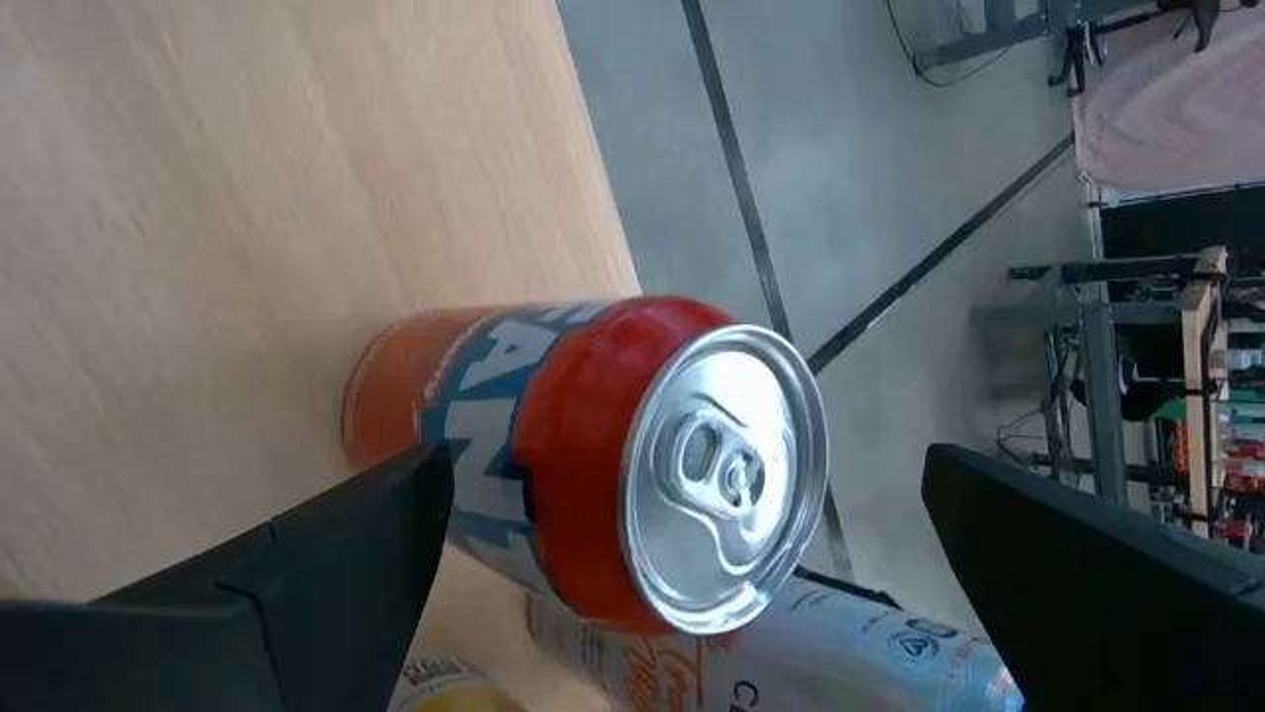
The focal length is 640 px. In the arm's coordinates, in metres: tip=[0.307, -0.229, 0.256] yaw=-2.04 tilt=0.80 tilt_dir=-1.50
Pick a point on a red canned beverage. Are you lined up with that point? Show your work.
Red canned beverage: at (625, 414)
Spot straight below the gripper: (707, 464)
Offset right in the picture ≈ -0.018 m
Offset up in the picture ≈ 0.010 m
Picture right, in the arm's axes = (cos(yaw), sin(yaw)) = (cos(-2.04), sin(-2.04)) = (-0.452, -0.892)
Picture up, in the arm's axes = (-sin(yaw), cos(yaw)) = (0.892, -0.452)
Move = offset right * picture right + offset up * picture up = -0.018 * (-0.452, -0.892) + 0.010 * (0.892, -0.452) = (0.017, 0.012) m
Target = tip + move = (0.307, -0.229) + (0.017, 0.012) = (0.324, -0.217) m
Length of the move = sqrt(0.017^2 + 0.012^2) = 0.021 m
Lined up (within 0.02 m)? 0.021 >= 0.02, so no
